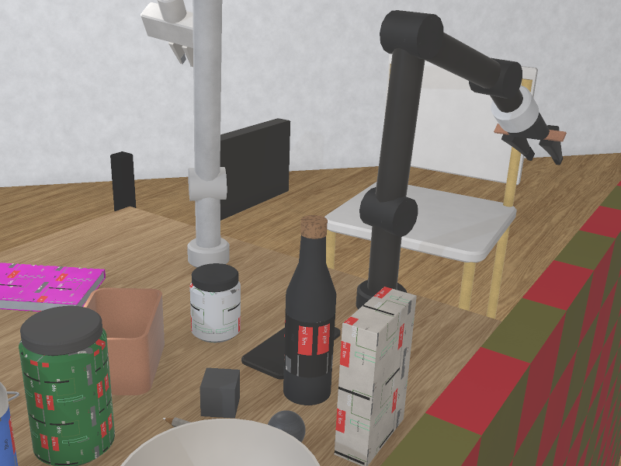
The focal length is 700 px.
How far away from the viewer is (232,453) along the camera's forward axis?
0.710 meters

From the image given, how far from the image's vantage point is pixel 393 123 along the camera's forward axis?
3.159ft

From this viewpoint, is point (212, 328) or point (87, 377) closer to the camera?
point (87, 377)

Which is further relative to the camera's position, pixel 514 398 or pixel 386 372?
pixel 386 372

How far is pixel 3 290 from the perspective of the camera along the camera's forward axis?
1058mm

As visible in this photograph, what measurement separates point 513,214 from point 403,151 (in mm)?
1069

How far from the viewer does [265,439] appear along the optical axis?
70.4 centimetres

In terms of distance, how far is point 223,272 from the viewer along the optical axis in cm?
96.7

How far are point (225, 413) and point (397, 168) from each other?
40.9cm

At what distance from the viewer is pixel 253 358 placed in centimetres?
92.6

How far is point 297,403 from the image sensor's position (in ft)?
2.788

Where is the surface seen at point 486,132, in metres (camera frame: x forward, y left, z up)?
(1.965, -0.497, 0.284)

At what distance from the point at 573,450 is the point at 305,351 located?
397 mm

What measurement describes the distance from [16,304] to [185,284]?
0.255m

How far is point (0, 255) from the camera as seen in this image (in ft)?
3.975

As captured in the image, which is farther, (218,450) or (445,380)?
(445,380)

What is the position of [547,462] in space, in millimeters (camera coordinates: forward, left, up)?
(374, -127, -123)
